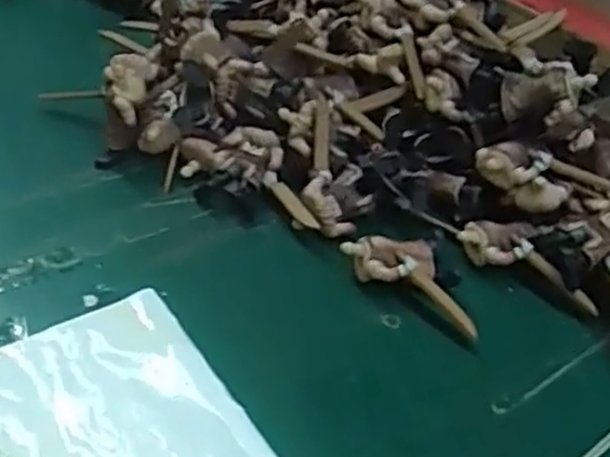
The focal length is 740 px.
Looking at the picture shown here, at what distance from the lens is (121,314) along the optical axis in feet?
1.194

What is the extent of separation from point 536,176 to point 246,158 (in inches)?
6.45

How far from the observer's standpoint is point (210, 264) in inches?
15.65

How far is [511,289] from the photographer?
419 mm

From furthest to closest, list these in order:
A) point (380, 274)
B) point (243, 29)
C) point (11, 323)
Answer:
point (243, 29)
point (380, 274)
point (11, 323)

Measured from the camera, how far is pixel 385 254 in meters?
0.392

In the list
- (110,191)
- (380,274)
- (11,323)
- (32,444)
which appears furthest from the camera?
(110,191)

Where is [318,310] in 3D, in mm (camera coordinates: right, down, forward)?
(7, 42, 383)

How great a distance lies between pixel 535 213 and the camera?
0.431 m

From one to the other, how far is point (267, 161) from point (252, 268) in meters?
0.074

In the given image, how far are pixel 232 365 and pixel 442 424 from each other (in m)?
0.101

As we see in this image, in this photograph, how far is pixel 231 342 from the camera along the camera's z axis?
14.19 inches

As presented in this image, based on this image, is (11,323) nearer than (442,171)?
Yes

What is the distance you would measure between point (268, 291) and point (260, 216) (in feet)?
0.195

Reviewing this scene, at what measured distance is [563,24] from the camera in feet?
1.571

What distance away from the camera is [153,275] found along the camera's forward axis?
38.5 centimetres

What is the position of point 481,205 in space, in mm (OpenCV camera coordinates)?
(104, -13, 442)

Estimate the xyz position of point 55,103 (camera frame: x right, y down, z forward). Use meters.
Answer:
(-0.167, -0.083, 0.487)

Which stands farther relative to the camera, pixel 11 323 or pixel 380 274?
pixel 380 274

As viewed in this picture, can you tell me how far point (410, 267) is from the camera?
391 mm

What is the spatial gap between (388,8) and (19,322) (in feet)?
0.943

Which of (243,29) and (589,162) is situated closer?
(589,162)

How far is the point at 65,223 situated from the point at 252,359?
0.447 ft
